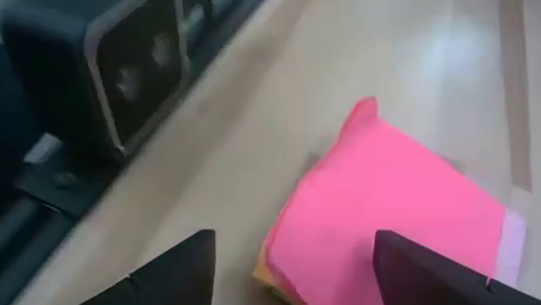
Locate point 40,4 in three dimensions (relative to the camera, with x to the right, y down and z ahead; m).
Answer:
(-0.057, -0.036, 0.095)

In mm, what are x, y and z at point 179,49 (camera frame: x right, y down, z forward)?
(-31, -35, 133)

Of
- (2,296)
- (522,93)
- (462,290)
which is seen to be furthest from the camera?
(522,93)

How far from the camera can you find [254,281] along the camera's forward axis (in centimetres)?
11.3

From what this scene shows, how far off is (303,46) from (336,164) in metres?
0.086

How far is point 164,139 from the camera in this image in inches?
5.61

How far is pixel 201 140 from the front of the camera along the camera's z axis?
145 mm

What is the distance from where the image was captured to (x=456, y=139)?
0.554ft

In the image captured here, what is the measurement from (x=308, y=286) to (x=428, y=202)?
0.176ft

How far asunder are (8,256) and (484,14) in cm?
27.5

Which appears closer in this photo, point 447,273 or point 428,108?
point 447,273

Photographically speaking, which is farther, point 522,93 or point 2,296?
point 522,93

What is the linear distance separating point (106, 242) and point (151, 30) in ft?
0.211

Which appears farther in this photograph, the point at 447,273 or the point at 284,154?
the point at 284,154

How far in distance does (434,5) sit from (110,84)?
0.213 metres

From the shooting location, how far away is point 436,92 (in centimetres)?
18.8

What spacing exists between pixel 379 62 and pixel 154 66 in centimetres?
11.8

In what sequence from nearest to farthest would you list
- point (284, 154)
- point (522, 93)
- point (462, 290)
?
point (462, 290)
point (284, 154)
point (522, 93)

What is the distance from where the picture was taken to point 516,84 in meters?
0.203

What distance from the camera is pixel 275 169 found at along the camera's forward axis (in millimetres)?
142

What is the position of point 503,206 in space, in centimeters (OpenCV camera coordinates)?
(8.9, 2.1, 14.8)

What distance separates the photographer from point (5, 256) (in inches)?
4.16

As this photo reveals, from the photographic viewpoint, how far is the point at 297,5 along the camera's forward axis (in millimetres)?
219
